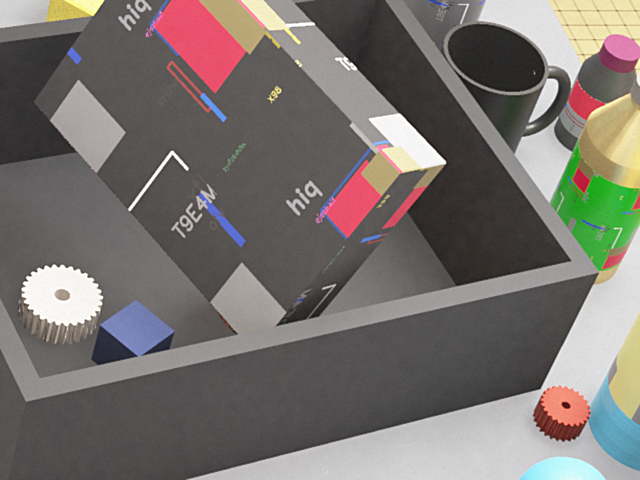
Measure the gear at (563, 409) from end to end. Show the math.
True span ≈ 3.7 cm
Edge pixels: (550, 437), (573, 389)
Apparent span = √((573 − 550)² + (437 − 389)²) = 53 px
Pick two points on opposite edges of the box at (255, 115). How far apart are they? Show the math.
True span ≈ 16.7 cm
Edge pixels: (141, 224), (332, 43)
Apparent span = √((332 − 141)² + (224 − 43)²) = 263 px
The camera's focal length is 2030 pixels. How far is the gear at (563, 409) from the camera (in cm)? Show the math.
Distance from the camera = focal length × true span ÷ apparent span = 2030 × 3.7 ÷ 53 = 141.7 cm
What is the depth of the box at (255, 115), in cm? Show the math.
Distance from the camera = focal length × true span ÷ apparent span = 2030 × 16.7 ÷ 263 = 128.9 cm
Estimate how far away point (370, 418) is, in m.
1.323
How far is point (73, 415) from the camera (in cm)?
116.1
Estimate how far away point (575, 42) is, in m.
3.059
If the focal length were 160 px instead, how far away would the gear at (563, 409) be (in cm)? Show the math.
Distance from the camera = focal length × true span ÷ apparent span = 160 × 3.7 ÷ 53 = 11.2 cm
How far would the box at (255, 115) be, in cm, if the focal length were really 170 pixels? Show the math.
Distance from the camera = focal length × true span ÷ apparent span = 170 × 16.7 ÷ 263 = 10.8 cm
